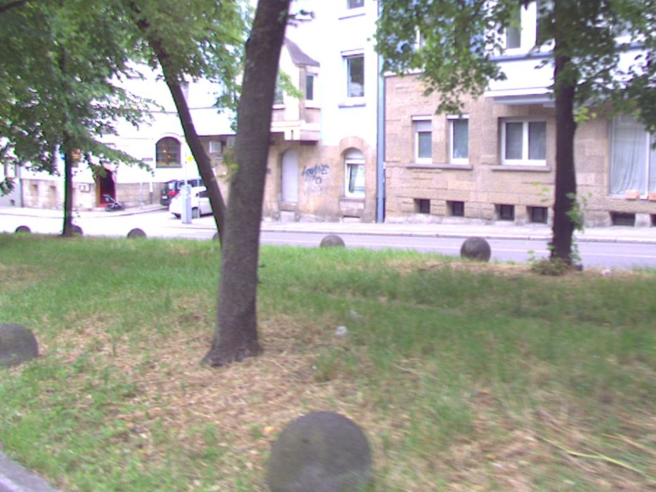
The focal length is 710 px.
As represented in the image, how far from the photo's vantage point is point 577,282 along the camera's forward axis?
7.53 meters

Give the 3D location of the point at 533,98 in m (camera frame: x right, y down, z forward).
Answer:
(5.85, -4.07, 19.25)

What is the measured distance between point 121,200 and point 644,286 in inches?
1608

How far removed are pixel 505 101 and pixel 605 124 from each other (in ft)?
9.89

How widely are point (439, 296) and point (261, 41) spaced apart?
11.0 feet

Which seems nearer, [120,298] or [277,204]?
[120,298]

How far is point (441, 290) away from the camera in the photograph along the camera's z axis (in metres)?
7.63

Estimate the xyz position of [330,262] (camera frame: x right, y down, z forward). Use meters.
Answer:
(0.06, 0.23, 10.54)

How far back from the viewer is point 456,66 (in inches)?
395

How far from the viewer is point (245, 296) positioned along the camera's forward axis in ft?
25.6

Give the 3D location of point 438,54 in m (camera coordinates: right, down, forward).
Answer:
(1.59, -2.68, 9.92)

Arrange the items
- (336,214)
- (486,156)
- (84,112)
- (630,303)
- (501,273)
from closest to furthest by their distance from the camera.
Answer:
1. (630,303)
2. (501,273)
3. (84,112)
4. (486,156)
5. (336,214)

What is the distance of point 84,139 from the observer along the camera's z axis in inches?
704

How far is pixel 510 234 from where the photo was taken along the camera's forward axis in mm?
18599

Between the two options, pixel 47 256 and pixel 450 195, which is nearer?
pixel 47 256

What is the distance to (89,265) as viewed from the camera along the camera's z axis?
1252 cm

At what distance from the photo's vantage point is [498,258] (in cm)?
1066

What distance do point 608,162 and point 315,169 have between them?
1275 centimetres

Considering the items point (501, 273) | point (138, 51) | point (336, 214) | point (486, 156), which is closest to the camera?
point (501, 273)

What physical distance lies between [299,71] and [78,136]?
37.7 feet

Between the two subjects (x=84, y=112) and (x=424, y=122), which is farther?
(x=424, y=122)

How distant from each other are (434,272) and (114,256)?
7378 millimetres

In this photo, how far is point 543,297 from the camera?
6.70 metres
